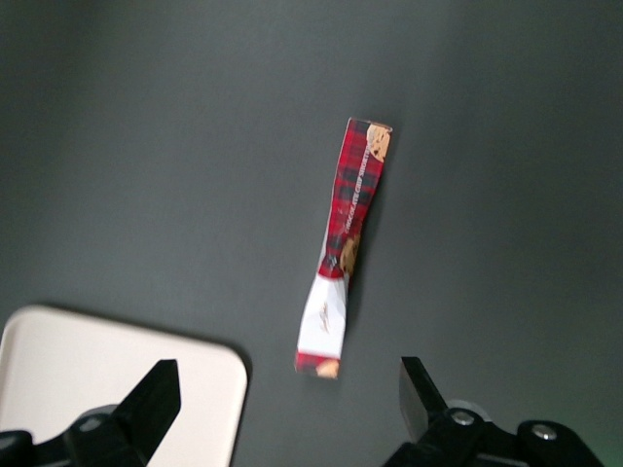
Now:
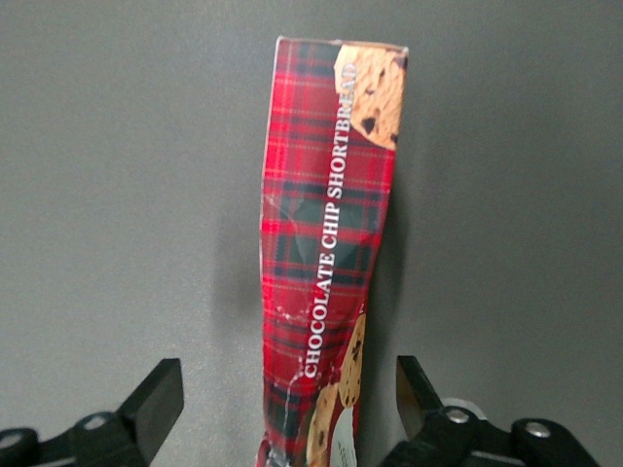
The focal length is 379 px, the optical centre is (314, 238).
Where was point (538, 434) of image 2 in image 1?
on the gripper
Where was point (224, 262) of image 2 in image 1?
[293, 192]
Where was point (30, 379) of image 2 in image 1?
[194, 232]
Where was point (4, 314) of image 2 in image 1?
[187, 199]
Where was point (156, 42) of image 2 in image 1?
[279, 86]
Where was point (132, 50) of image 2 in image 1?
[267, 88]
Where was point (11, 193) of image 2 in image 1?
[199, 143]
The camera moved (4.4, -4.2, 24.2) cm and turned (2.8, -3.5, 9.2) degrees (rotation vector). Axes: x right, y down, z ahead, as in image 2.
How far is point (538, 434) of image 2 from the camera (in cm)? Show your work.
Same point in image 1: it moves with the camera, so can't triangulate
Estimated depth: about 9.2 cm
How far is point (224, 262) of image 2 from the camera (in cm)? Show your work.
Same point in image 1: (293, 192)
Lens distortion: small
Corrected for the turn = (293, 192) rotated by (-2.8, 3.5, -9.2) degrees = (311, 213)
Shift in x = 311 - 224 = 87 px
Pixels from centre = 311 - 314 = -3 px
Depth = (focal length * move right - pixels from centre * move ahead) / shift = (379 * 4.4 - (-3) * 24.2) / 87 = (1667.6 - (-72.6)) / 87 = 1740.2 / 87 = 20.0 cm
